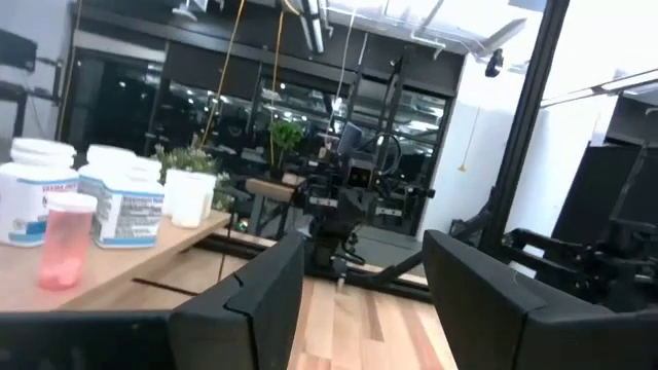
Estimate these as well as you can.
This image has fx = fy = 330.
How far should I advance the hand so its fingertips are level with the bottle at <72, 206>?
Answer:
4.0in
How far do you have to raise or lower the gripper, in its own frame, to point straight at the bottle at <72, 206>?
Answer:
1.1in down
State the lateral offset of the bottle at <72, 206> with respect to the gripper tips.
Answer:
7.1in to the left
